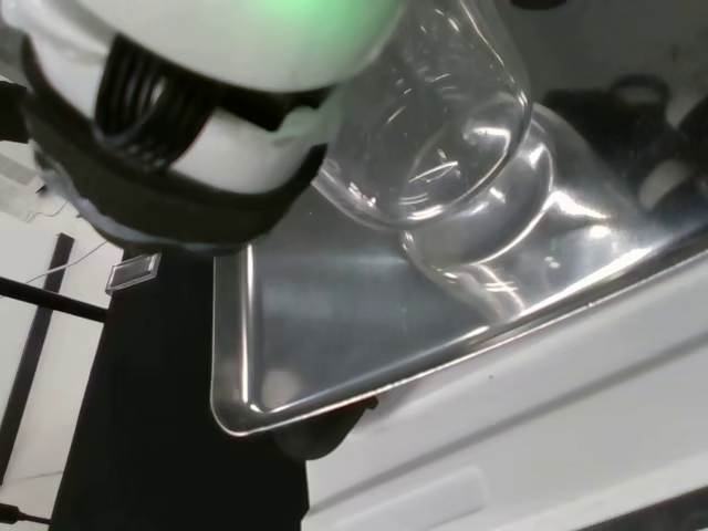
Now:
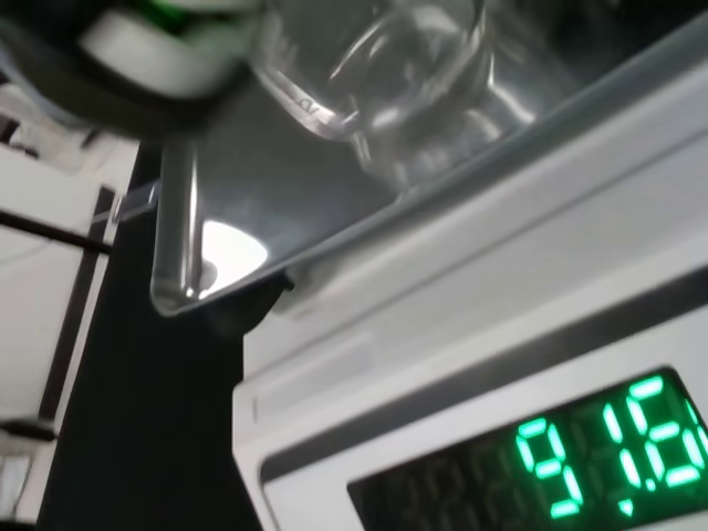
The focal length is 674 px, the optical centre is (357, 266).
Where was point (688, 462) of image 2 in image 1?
out of view
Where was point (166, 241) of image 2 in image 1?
[222, 347]
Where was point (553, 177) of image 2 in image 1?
[685, 301]
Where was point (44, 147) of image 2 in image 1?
[1, 193]
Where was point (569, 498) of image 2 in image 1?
out of view
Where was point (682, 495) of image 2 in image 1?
out of view
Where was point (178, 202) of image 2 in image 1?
[231, 302]
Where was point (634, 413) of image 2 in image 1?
out of view
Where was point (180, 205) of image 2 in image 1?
[233, 304]
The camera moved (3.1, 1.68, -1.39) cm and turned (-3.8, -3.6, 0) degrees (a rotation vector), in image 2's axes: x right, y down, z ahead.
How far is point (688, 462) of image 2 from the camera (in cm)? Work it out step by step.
Match in image 1: out of view, so can't triangulate
Estimated depth: about 12.1 cm
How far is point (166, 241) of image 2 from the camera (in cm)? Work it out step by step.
Match in image 1: (222, 347)
Lens distortion: small
Without the rotation = (222, 347) rotated by (3.8, 3.6, 0) degrees = (266, 301)
Shift in x = 266 - 166 = 100 px
Pixels from centre = 266 - 357 = -91 px
Depth = (focal length * move right - pixels from centre * move ahead) / shift = (674 * 3.1 - (-91) * (-1.39)) / 100 = (2089.4 - 126.49) / 100 = 1962.91 / 100 = 19.6 cm
